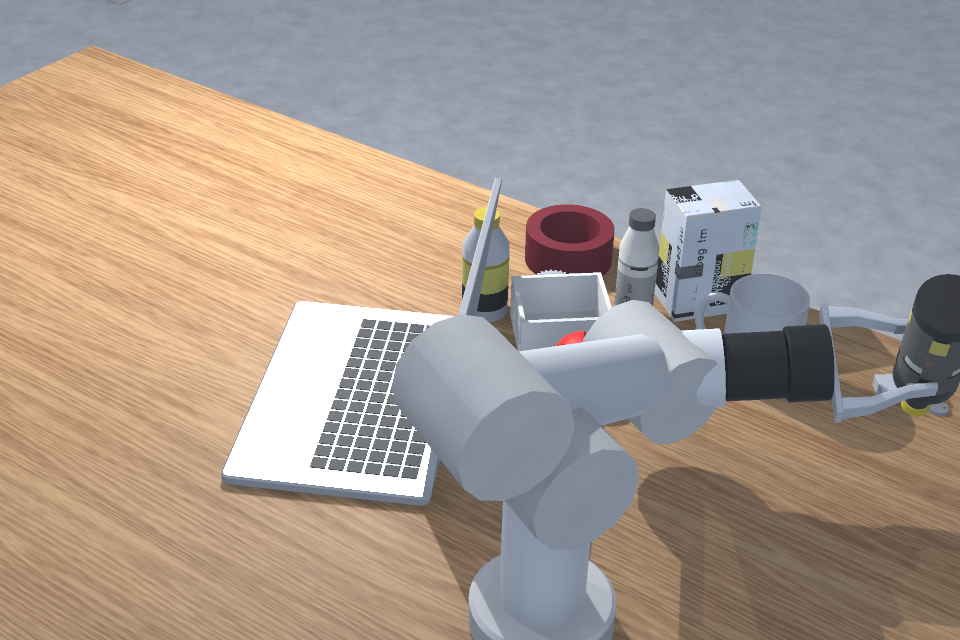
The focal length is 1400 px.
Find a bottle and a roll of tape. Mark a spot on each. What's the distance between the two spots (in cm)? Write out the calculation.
Bottle: pixel (638, 259), depth ~ 160.4 cm
Roll of tape: pixel (569, 231), depth ~ 179.3 cm
Gap in the image plane ~ 8.0 cm
Depth gap = 179.3 - 160.4 = 18.9 cm
Straight-line distance = sqrt(gap in the image plane**2 + depth gap**2) = sqrt(8.0**2 + 18.9**2) = 20.5 cm
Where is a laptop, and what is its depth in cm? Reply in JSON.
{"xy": [344, 402], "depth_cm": 151.1}
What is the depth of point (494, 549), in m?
1.353
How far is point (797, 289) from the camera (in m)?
1.550
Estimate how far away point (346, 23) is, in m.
4.065
